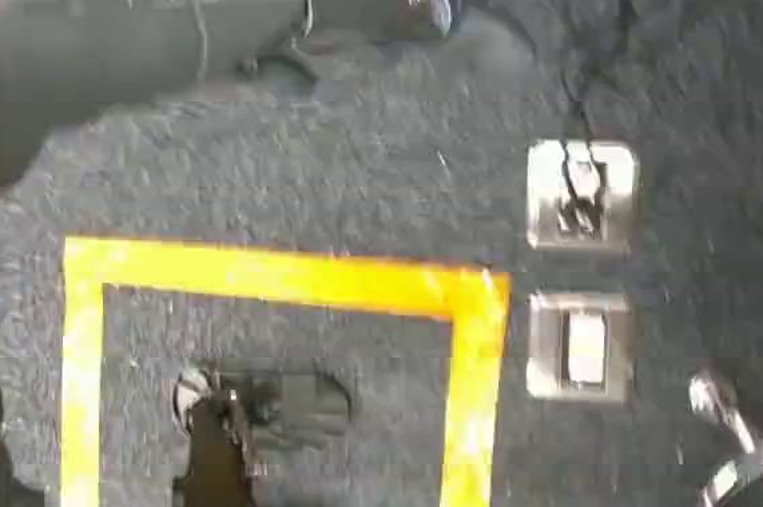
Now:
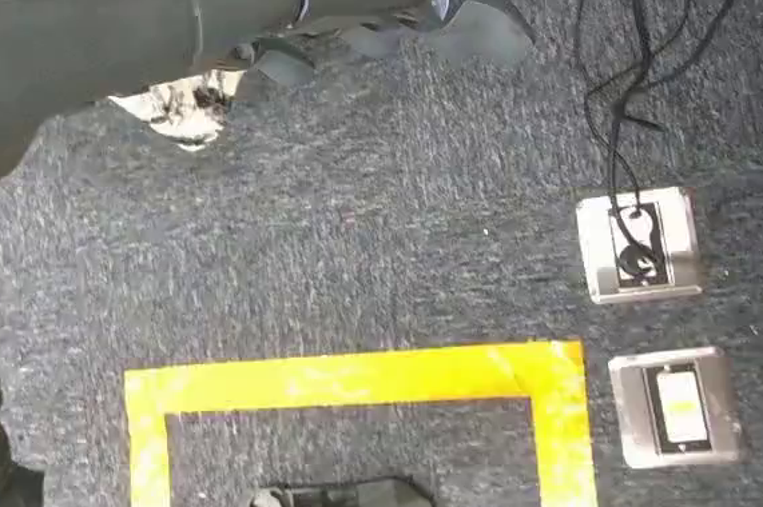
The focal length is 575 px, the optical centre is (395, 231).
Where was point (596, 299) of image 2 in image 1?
[533, 244]
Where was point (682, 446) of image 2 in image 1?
[579, 384]
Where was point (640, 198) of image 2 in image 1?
[594, 155]
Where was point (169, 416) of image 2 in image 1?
[106, 286]
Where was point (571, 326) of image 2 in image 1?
[505, 263]
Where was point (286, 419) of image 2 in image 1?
[221, 306]
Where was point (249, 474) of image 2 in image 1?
[180, 351]
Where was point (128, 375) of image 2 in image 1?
[69, 241]
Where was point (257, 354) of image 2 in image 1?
[201, 240]
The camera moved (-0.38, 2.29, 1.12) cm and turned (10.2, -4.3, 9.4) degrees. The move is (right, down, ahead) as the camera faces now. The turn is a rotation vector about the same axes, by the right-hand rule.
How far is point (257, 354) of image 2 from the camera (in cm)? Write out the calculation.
Same point in image 1: (201, 240)
Lens distortion: small
Without the rotation = (201, 240) rotated by (-10.2, 4.3, -9.4) degrees = (256, 370)
Disparity in y = 370 - 354 = 16 px
Pixels from centre = 370 - 231 = 139 px
Depth = (focal length * move down - pixels from centre * move ahead) / disparity = (575 * 2.29 - 139 * 1.12) / 16 = (1316.75 - 155.68) / 16 = 1161.07 / 16 = 72.6 cm
